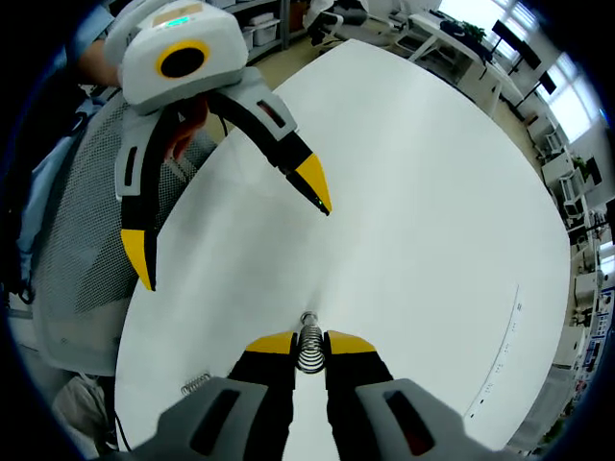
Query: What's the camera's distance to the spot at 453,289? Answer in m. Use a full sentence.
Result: The spot at 453,289 has a depth from the camera of 0.22 metres.
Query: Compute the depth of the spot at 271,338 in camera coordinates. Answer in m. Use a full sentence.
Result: Seen from the camera, the spot at 271,338 lies at a depth of 0.09 metres.
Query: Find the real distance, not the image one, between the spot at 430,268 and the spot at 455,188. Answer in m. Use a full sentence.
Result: The 3D distance between the spot at 430,268 and the spot at 455,188 comes to 0.14 metres.
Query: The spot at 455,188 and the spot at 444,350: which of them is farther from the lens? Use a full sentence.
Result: Out of the spot at 455,188 and the spot at 444,350, the one further from the camera is the spot at 455,188.
